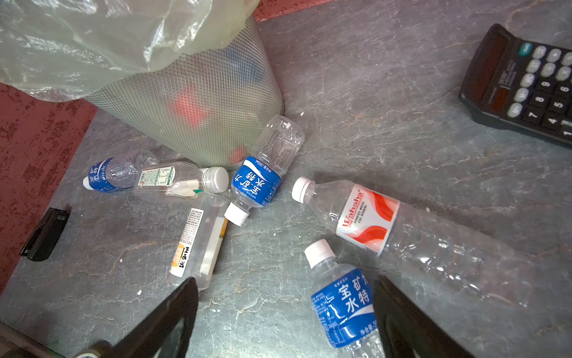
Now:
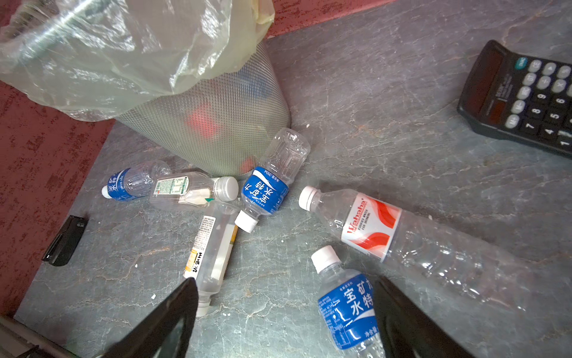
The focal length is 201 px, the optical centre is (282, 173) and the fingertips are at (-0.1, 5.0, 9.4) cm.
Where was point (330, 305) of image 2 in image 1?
[324, 302]
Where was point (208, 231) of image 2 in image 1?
[196, 225]
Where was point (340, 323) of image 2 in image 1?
[334, 320]
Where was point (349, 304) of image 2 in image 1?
[343, 300]
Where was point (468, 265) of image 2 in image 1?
[467, 259]
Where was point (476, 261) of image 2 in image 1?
[476, 255]
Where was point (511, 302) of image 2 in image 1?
[512, 298]
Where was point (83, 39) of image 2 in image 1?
out of view
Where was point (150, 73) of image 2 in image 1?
[120, 45]
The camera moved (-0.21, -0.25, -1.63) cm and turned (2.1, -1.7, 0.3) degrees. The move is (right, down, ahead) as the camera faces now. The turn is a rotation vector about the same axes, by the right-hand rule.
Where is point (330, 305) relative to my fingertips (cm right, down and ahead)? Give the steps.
Same point in image 1: (324, 302)
Lens distortion: small
With the camera's turn undone = (324, 302) rotated by (-2.1, 1.7, -0.3) degrees = (332, 313)
Parallax in y = 313 - 305 = 8 px, too small to triangulate
Depth ≈ 20.9 cm
Right of the camera ≈ 5.0 cm
Down from the camera ≈ 12.8 cm
Offset = (right, down, depth) - fingertips = (5.0, 12.8, 20.9) - (-0.1, 5.0, 9.4) = (5.1, 7.8, 11.5) cm
Between the fingers? no
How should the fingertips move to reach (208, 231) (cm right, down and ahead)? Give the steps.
Same point in image 1: (196, 225)
Lens distortion: small
With the camera's turn undone = (196, 225) rotated by (-2.1, 1.7, -0.3) degrees = (202, 233)
Parallax in x = 202 - 208 = -6 px, too small to triangulate
Depth ≈ 29.8 cm
Right of the camera ≈ -11.0 cm
Down from the camera ≈ 8.0 cm
Offset = (right, down, depth) - fingertips = (-11.0, 8.0, 29.8) - (-0.1, 5.0, 9.4) = (-10.9, 3.0, 20.4) cm
Between the fingers? no
